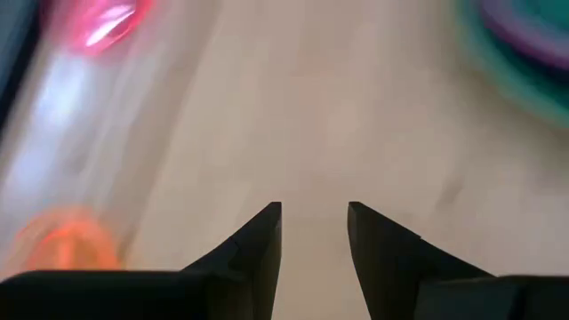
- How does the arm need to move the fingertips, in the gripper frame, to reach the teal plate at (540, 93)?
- 5.4 in right, then 1.4 in up, then 2.9 in forward.
